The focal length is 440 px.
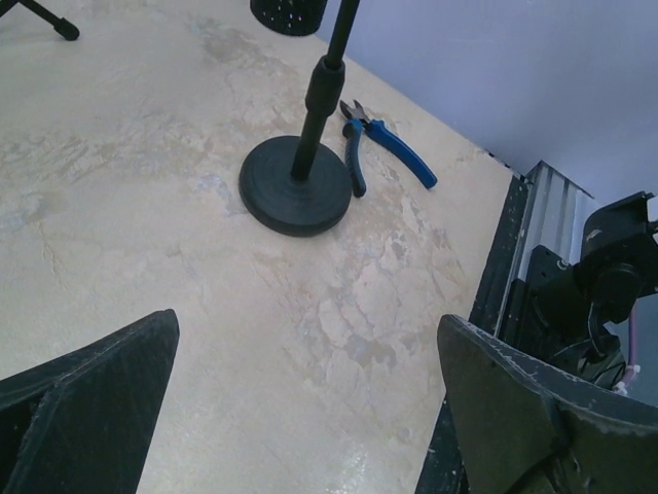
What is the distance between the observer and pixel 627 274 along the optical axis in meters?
0.37

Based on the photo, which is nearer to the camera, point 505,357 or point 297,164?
point 505,357

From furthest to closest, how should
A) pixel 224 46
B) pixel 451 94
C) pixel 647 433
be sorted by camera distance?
pixel 451 94 → pixel 224 46 → pixel 647 433

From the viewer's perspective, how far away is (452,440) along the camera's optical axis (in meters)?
0.36

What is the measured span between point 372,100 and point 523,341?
36.4cm

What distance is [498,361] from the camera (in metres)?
0.10

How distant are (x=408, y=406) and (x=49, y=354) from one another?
0.873ft

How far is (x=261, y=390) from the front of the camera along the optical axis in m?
0.32

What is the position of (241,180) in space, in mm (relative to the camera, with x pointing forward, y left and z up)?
(424, 84, 63)

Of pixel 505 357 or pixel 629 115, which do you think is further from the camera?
pixel 629 115

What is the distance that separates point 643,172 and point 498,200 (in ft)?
0.76

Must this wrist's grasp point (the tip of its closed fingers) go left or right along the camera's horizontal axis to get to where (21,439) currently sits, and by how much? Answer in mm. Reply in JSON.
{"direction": "left", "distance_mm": 43}

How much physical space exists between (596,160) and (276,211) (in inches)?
19.93

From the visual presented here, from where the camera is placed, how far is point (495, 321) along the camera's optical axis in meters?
0.46

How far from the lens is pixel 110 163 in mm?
386

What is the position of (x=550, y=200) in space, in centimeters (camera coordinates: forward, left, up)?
(63.0, -31.5, 6.7)

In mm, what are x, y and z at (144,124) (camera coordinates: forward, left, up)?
(426, 178, 118)

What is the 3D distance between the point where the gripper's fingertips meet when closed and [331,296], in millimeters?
248

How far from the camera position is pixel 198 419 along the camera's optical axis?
0.973ft

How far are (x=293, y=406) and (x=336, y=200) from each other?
0.21 m

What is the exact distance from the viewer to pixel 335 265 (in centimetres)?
41.8

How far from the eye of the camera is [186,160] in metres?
0.42

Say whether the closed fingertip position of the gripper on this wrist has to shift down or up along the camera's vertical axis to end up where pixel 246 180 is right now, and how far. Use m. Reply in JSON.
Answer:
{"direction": "up", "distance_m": 0.088}

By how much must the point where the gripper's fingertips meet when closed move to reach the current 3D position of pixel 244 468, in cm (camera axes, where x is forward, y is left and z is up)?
(14.2, 4.9, -12.1)

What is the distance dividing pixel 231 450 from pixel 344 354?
0.12m

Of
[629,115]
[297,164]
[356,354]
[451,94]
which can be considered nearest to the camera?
[356,354]
